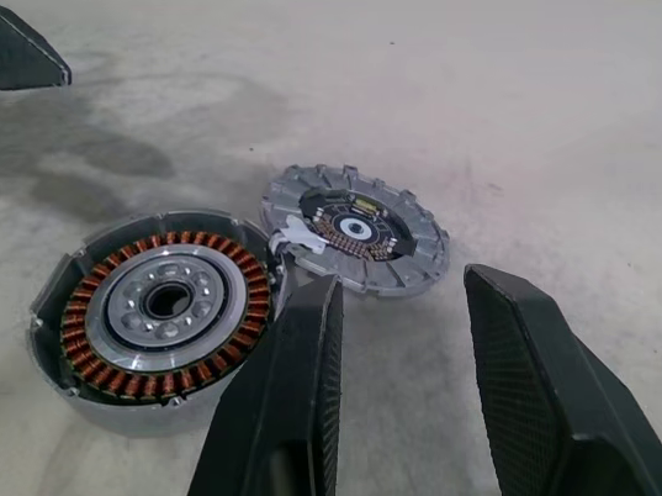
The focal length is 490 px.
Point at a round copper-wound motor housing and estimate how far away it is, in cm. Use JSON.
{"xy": [149, 316], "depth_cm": 14.8}
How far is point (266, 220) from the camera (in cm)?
18.2
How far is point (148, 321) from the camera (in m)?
0.146
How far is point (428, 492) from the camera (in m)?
0.141
